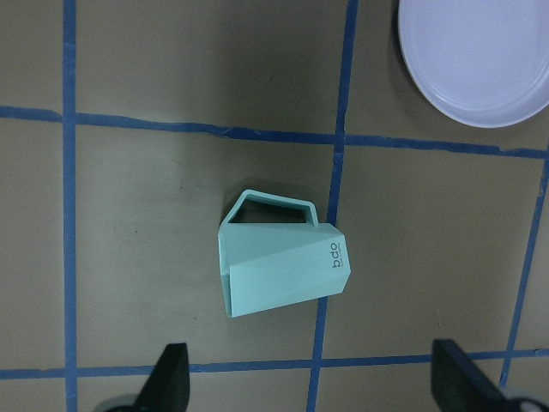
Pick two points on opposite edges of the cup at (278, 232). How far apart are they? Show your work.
Physical size ≈ 9.7 cm
Endpoints: (271, 194), (291, 304)
Apparent size = √((291 − 271)² + (304 − 194)²) = 112 px
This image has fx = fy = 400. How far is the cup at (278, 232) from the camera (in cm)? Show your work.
Distance = focal length × physical size / apparent size = 400 × 9.7 / 112 = 34.6 cm
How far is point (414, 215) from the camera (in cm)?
41.2
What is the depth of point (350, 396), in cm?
43.9
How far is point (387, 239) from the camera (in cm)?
41.1
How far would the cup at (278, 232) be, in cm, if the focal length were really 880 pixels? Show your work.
Distance = focal length × physical size / apparent size = 880 × 9.7 / 112 = 76.2 cm
